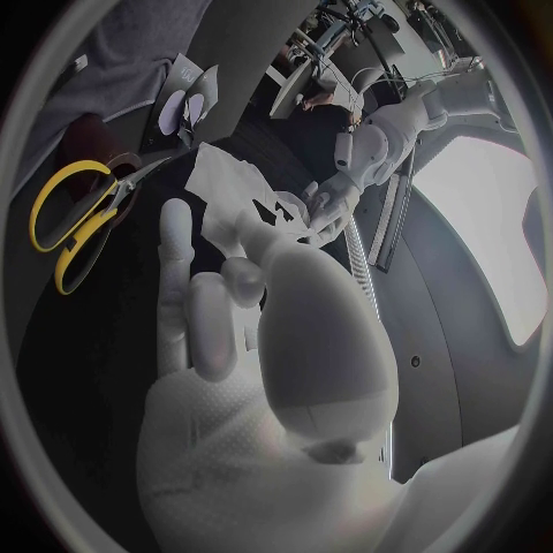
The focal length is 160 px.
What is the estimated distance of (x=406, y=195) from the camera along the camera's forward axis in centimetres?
42.9

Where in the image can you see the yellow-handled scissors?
[105,206]

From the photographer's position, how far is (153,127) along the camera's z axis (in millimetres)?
185
